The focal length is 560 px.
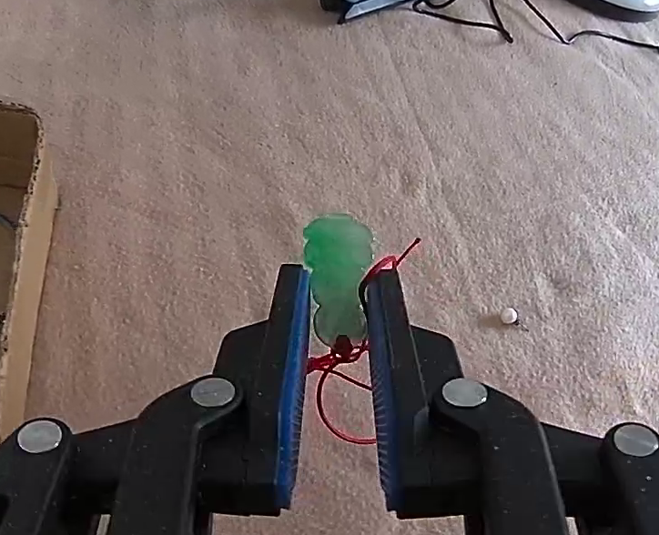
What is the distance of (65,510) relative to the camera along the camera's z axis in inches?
2.65

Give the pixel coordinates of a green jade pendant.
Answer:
(338, 265)

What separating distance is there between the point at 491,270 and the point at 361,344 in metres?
0.198

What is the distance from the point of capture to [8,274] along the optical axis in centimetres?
23.5

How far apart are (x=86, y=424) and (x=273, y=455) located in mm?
179

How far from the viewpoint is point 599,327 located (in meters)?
0.298

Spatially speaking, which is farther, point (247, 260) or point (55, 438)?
point (247, 260)

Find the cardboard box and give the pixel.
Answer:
[33,224]

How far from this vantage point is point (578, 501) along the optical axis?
7.3 cm

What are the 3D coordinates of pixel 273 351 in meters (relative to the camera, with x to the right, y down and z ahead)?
(-0.009, 0.014, 0.094)

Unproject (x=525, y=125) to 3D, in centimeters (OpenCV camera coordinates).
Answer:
(13.8, -9.6, 36.8)

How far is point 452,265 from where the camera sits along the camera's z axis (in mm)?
300

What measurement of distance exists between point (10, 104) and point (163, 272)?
107 mm

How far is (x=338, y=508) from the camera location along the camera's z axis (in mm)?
229

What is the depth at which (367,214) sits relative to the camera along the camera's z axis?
0.304 meters

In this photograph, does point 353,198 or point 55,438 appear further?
point 353,198

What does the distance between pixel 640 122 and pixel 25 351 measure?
1.483ft

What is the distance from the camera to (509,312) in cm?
28.9

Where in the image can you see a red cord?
(341, 355)

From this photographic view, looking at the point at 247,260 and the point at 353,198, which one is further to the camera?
the point at 353,198
